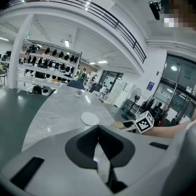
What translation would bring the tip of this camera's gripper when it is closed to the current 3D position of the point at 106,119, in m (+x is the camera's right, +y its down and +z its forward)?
(0.079, 0.161, 0.445)

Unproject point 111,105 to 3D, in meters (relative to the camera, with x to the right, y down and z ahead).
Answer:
(0.857, 0.472, 3.568)

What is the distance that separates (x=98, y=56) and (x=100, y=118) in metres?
4.476

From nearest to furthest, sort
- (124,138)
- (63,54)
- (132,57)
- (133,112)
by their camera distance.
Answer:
(124,138) < (63,54) < (132,57) < (133,112)

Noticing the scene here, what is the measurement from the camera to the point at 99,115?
1.843 ft

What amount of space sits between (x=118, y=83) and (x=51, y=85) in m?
3.639

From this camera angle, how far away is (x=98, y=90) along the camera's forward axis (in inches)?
183.07

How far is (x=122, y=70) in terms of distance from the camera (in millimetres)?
4006

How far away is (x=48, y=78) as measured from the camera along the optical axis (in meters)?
1.801

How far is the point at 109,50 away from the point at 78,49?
2.362 metres

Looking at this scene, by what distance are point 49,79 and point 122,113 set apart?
3692 mm

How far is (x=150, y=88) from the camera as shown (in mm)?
2386

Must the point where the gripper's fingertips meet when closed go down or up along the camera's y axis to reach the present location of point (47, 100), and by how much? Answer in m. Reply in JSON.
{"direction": "up", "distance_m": 0.033}

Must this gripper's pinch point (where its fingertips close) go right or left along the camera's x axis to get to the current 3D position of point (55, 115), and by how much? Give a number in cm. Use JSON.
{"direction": "left", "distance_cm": 30.3}

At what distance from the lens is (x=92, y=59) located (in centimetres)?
443.5

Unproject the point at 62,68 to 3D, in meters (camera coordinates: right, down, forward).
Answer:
(-1.348, -1.107, 1.830)

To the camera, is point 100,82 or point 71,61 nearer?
point 71,61

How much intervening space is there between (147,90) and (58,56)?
14.011 ft

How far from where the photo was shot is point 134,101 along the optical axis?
9.107 ft

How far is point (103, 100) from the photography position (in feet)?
13.262

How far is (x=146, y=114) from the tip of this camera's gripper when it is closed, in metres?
0.239

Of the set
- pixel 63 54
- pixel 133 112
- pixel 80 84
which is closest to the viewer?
pixel 80 84

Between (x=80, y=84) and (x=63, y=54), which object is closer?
(x=80, y=84)

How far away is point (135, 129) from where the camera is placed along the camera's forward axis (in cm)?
23.6

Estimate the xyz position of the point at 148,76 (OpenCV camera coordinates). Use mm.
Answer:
(2816, -1229, 2507)

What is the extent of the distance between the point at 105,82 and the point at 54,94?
17.299 ft
